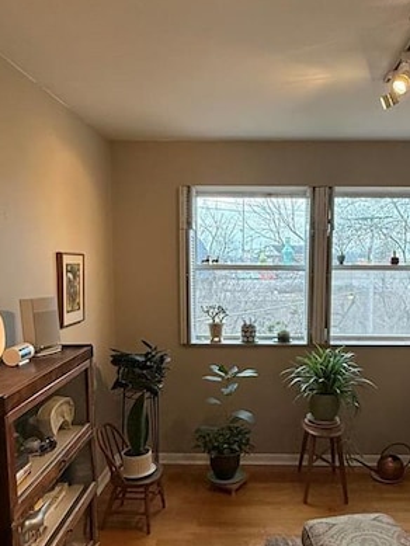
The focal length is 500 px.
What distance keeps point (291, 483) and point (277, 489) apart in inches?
5.5

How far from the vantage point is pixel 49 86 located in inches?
108

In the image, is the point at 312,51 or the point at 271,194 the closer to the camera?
the point at 312,51

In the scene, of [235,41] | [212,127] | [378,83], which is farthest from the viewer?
[212,127]

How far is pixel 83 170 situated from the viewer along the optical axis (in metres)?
3.36

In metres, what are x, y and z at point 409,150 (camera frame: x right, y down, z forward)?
(1.55, -0.90, 3.75)

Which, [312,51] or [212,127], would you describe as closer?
[312,51]

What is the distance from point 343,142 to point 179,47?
78.5 inches

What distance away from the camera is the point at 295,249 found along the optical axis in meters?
3.91

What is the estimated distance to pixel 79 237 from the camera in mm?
3247

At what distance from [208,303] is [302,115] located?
162cm

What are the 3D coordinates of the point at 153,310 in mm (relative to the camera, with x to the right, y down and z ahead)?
(-375, 318, 3972)

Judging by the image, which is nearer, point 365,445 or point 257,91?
point 257,91

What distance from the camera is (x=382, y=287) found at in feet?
12.6

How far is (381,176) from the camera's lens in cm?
377

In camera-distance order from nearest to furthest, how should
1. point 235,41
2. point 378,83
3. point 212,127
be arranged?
1. point 235,41
2. point 378,83
3. point 212,127

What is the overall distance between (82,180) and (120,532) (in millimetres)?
2173

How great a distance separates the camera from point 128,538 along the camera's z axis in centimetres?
289

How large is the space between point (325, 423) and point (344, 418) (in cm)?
53

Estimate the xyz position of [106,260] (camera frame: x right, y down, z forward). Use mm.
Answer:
(-700, -66, 3827)

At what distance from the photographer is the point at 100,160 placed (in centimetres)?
373

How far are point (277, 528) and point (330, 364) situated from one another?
110cm

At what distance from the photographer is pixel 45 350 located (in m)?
2.27
